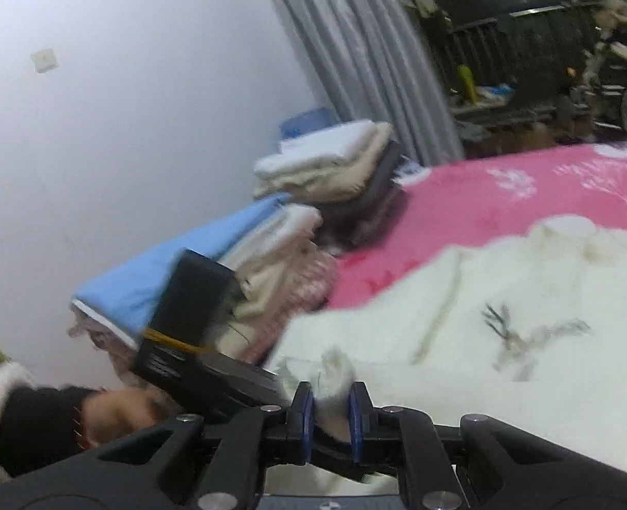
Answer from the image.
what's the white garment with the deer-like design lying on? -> the pink bed cover
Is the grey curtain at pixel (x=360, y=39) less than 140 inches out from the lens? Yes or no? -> yes
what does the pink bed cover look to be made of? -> It looks like soft fabric.
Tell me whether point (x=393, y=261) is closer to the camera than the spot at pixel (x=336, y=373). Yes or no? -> no
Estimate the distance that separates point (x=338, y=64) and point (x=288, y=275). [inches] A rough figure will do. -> 60
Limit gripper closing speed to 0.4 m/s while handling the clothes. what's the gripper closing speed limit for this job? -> 0.4 m/s
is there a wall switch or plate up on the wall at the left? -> Yes, there's a small pale square plate high on the wall.
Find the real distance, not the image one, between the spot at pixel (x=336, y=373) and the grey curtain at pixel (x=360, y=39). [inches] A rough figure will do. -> 69
